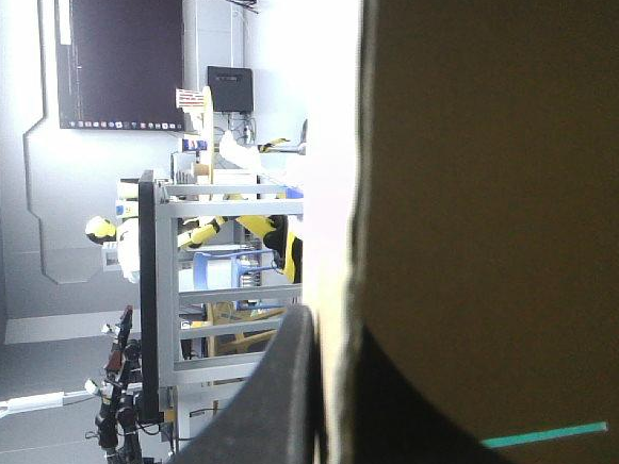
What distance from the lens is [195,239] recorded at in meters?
3.484

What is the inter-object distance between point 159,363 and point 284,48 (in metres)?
3.372

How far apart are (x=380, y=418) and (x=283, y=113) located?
4564 mm

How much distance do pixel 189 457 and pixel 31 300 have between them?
6.027 meters

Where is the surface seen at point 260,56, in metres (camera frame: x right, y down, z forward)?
(-0.476, -1.706, 5.059)

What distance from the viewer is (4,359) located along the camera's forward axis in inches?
201.10

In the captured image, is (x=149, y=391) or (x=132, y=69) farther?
(x=132, y=69)

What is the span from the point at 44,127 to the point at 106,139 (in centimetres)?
55.0

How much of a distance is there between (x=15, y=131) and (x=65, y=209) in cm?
84.5

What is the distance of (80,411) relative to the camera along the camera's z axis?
14.124 ft

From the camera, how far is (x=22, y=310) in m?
5.382

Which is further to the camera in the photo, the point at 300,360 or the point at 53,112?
the point at 53,112

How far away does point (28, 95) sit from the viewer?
194.78 inches

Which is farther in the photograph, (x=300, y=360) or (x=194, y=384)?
(x=194, y=384)

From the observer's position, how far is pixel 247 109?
5.321 metres

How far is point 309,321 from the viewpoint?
109mm

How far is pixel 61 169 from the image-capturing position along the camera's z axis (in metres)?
5.143

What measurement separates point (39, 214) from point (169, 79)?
5.971 feet

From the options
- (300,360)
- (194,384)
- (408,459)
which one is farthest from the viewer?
(194,384)

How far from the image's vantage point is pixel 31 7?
479.6 centimetres

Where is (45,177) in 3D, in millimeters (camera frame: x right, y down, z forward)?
(-2537, -532, 5125)

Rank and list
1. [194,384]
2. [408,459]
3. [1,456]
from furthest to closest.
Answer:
[1,456], [194,384], [408,459]

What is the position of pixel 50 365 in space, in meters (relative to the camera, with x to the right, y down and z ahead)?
(-2.367, 1.220, 4.973)
